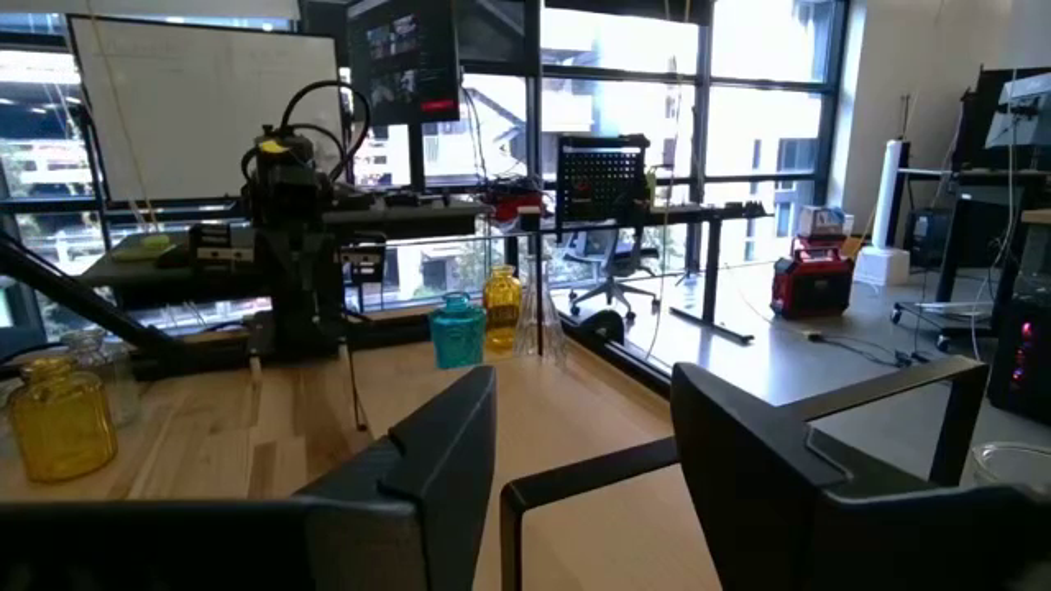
Q1. Which would a tape measure from the camera show a smaller reading for, the blue vase near x=457, y=320 or the yellow vase near x=59, y=411?
A1. The yellow vase.

Q2. Suppose a coordinate system puts the blue vase near x=457, y=320 at a higher x than the yellow vase near x=59, y=411. Toward which image side, right or left, does x increase?
A2. Right.

Q3. If the blue vase near x=457, y=320 were nudged slightly to the right in the image, would the gap between it and the yellow vase near x=59, y=411 in the photo shrink?
A3. No.

Q4. Making a collage where they overlap and the real depth order is kept, which of the yellow vase near x=59, y=411 or the blue vase near x=457, y=320 goes behind?
A4. The blue vase.

